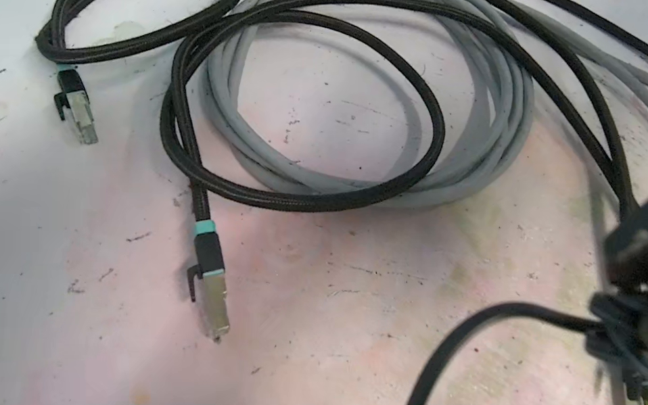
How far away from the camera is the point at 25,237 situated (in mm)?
216

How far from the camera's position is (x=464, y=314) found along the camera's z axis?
0.20 metres

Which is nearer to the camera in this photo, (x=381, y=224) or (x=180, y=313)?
(x=180, y=313)

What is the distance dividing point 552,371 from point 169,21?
28.5 cm

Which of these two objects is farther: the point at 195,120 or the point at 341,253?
the point at 195,120

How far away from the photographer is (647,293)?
6.6cm

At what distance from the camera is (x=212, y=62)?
253mm

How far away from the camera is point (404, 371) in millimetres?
183

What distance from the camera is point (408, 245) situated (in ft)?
0.71

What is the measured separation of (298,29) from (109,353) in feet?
0.68

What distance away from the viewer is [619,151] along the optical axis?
0.751ft

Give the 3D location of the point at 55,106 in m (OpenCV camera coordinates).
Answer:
(-0.139, -0.047, 0.259)

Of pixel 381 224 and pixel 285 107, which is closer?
pixel 381 224

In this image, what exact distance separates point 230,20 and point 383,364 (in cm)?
18.7

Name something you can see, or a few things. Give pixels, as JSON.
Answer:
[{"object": "plug", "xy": [614, 339]}, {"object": "thin black cord", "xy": [433, 364]}]

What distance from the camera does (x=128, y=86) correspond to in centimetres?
26.9

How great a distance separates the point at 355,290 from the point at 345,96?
11.6 centimetres

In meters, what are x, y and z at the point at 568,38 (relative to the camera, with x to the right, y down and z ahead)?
(0.169, -0.104, 0.299)
